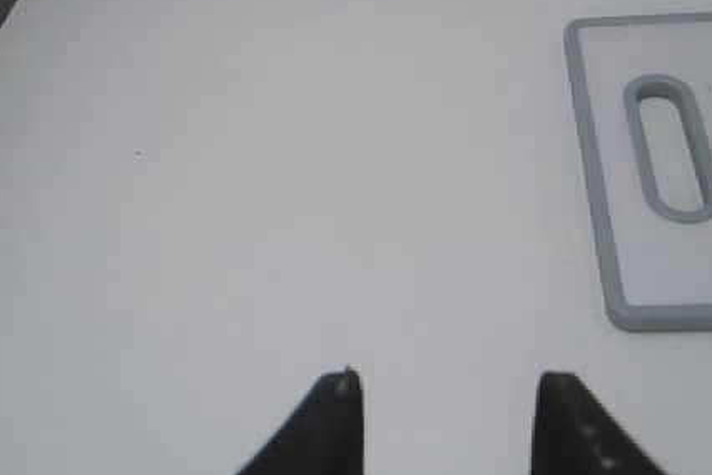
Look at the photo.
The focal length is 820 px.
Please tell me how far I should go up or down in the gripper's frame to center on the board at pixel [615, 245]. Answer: Down 8.3 centimetres.
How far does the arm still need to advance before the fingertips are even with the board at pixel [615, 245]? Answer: 27.9 centimetres.
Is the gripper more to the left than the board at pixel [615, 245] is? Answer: Yes.
